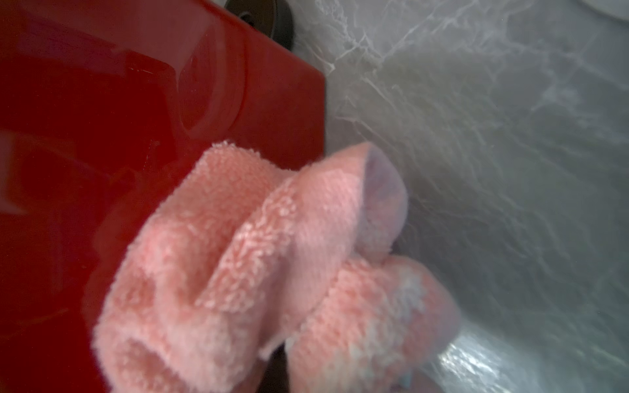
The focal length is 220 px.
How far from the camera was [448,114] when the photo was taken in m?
0.103

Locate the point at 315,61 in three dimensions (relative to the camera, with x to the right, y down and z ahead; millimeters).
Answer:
(5, -78, 141)

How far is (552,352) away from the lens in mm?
87

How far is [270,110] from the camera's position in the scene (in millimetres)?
105

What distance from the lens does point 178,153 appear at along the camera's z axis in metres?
0.075

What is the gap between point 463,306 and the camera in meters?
0.102

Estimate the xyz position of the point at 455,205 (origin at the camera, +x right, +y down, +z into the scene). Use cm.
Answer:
(6.9, 0.6, 10.3)

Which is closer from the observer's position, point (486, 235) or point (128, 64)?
point (128, 64)

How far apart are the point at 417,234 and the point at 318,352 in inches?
3.21

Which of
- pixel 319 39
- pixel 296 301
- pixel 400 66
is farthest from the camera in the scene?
pixel 319 39

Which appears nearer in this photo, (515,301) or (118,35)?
(118,35)

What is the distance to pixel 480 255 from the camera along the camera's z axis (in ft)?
0.323

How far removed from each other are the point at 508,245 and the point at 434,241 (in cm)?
2.7

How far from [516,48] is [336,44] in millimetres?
85

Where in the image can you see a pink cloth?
[272,254]

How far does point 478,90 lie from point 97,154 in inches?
5.61

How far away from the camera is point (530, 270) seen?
9.0cm

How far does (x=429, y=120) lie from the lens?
108mm
